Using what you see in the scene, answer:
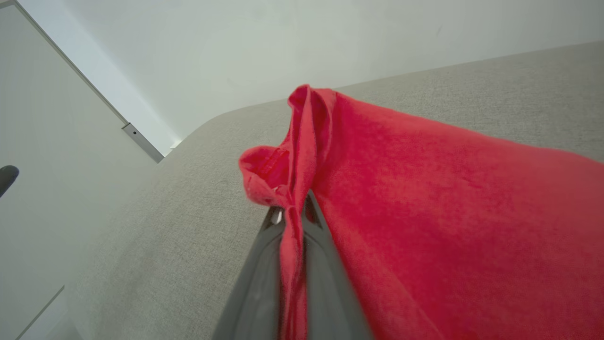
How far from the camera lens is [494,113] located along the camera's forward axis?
0.618 feet

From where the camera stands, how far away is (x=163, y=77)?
83.4 cm

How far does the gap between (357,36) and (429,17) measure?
13.8 centimetres

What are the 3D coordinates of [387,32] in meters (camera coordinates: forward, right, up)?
(0.465, 0.176, 0.315)

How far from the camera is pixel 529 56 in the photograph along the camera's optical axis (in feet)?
0.744

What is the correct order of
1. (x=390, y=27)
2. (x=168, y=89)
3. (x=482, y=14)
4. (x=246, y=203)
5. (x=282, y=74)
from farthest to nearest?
(x=168, y=89) → (x=282, y=74) → (x=390, y=27) → (x=482, y=14) → (x=246, y=203)

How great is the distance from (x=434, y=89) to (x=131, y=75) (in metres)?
1.092

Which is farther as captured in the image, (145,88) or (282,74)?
(145,88)

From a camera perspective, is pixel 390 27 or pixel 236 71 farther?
pixel 236 71

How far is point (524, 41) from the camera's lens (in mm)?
382

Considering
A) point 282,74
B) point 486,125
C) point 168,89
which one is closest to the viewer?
point 486,125

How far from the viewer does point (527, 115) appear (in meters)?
0.172

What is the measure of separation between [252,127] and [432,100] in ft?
0.980

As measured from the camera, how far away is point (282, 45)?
57.0 centimetres

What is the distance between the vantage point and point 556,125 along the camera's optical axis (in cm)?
15.4

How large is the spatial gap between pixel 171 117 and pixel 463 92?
1076mm

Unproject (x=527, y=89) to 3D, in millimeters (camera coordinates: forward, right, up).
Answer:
(191, 197, 85)

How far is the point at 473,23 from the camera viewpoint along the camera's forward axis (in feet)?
1.307

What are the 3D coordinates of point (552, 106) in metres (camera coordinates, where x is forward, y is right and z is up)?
(0.167, 0.193, 0.061)

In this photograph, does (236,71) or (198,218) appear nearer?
(198,218)

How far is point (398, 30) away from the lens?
45.4 cm

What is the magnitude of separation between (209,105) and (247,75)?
0.240 metres

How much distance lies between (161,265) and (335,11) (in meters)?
0.553
